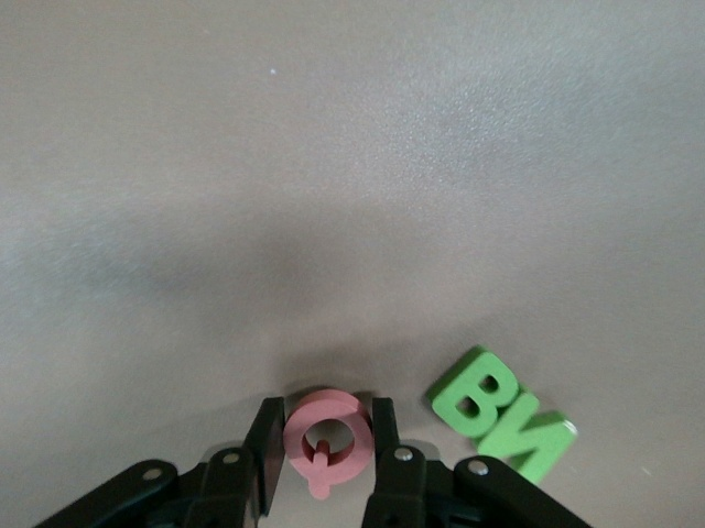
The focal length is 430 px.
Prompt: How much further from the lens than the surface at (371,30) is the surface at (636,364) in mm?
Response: 25 millimetres more distance.

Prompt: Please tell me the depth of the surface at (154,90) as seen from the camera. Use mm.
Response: It's about 144 millimetres away.

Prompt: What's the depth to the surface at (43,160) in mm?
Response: Approximately 146 millimetres.

